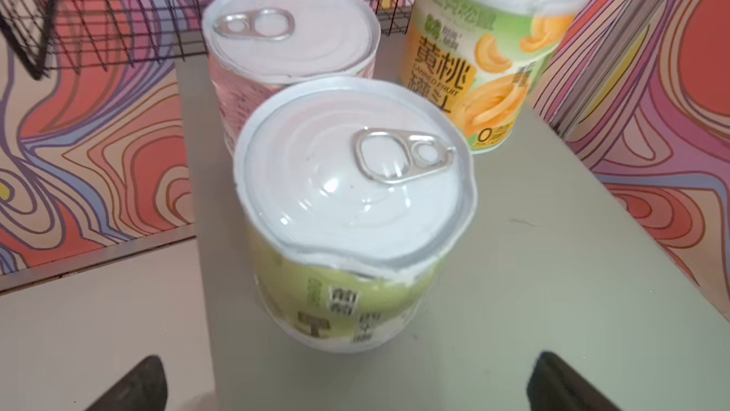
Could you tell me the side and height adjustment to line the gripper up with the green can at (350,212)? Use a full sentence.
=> In the plane at right angles to the fingers, the tool must move to align with the green can at (350,212) by 3 mm right and 30 mm up.
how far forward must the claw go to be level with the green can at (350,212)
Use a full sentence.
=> Along where the gripper points, the separation between its tips and the green can at (350,212) is 27 mm.
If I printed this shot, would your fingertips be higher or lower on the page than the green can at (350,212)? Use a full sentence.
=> In the shot, the fingertips appear lower than the green can at (350,212).
